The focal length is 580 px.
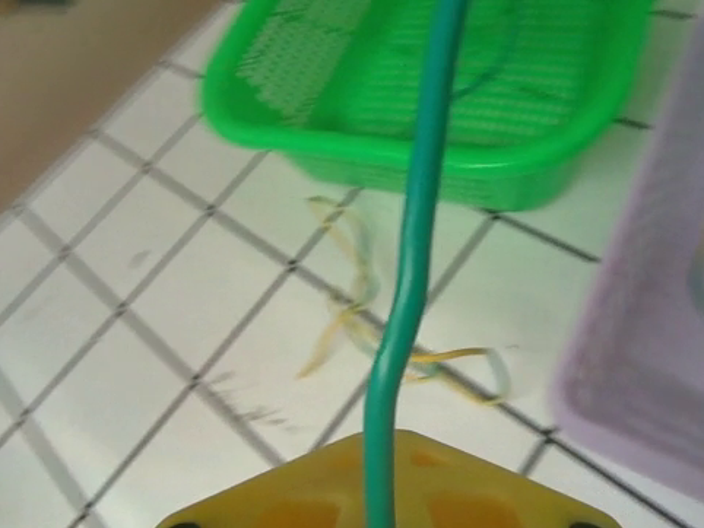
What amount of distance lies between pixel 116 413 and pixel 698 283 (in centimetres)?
36.6

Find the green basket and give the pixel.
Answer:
(313, 129)

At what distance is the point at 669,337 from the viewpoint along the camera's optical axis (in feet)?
0.95

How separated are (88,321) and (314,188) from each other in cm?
20.0

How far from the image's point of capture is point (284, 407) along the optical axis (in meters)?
0.35

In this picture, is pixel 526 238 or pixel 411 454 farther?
pixel 526 238

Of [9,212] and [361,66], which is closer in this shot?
[361,66]

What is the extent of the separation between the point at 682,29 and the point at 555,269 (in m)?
0.20

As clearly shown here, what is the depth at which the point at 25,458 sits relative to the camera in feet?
1.31

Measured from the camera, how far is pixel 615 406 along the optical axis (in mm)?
283

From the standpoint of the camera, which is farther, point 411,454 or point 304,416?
point 304,416

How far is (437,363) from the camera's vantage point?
330 millimetres

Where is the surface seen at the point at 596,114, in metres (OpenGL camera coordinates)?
(0.113, 0.069, -0.259)

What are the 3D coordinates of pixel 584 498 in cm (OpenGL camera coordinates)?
(11.1, -11.2, -27.2)

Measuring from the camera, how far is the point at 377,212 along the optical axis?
0.40m

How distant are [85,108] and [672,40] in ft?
1.79

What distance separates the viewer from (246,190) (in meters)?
0.46

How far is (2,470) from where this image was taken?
1.320 ft
